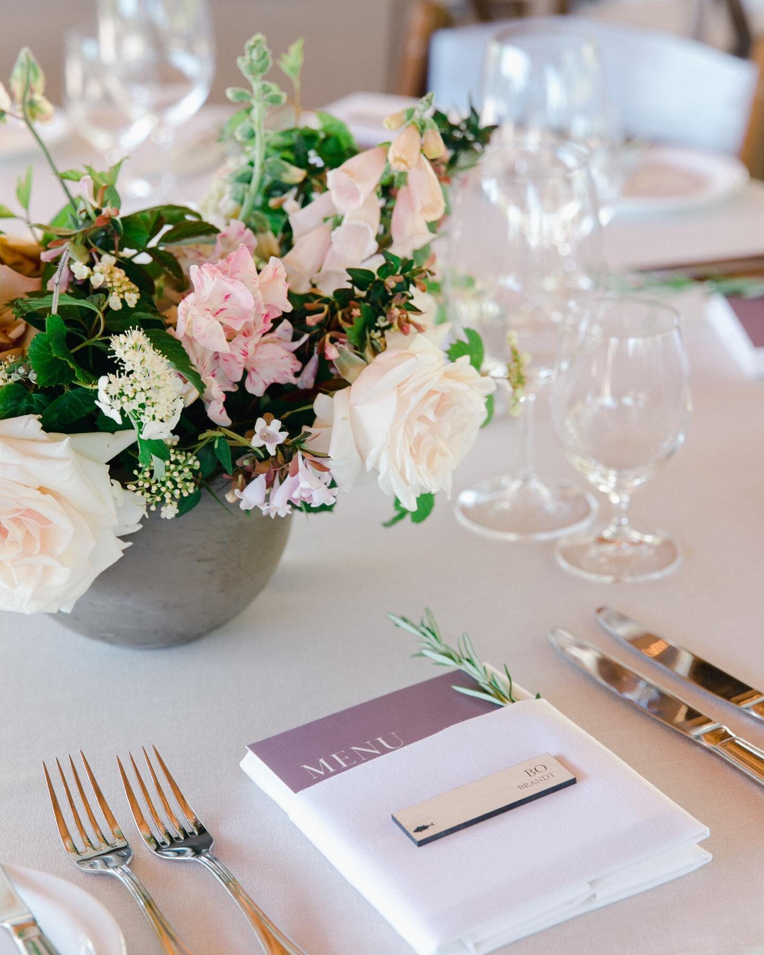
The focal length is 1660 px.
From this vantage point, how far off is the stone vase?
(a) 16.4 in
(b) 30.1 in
b
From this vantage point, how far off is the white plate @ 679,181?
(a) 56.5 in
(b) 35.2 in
a
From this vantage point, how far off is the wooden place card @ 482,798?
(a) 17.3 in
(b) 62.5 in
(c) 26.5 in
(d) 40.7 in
c
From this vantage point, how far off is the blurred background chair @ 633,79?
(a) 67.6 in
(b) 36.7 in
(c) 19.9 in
a
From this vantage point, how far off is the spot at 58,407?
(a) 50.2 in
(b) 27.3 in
b
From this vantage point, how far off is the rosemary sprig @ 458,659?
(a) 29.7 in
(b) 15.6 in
a
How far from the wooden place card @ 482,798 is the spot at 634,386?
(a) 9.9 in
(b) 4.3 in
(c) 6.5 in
a
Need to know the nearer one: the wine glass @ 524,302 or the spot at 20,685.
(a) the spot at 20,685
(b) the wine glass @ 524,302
a
